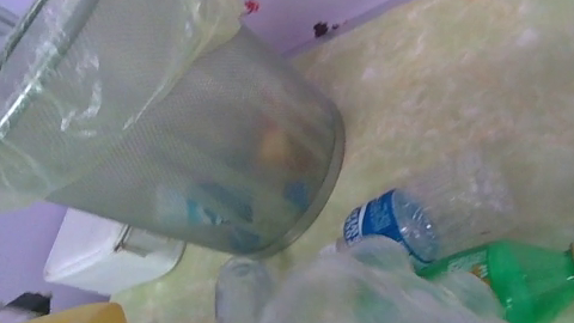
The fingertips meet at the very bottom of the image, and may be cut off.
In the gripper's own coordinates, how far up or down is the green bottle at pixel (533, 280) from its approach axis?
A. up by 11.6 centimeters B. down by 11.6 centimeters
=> B
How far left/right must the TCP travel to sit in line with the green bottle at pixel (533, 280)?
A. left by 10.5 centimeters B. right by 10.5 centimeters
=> B
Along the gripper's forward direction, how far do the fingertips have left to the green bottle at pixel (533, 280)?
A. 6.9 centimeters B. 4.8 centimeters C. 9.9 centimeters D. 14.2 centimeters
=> D
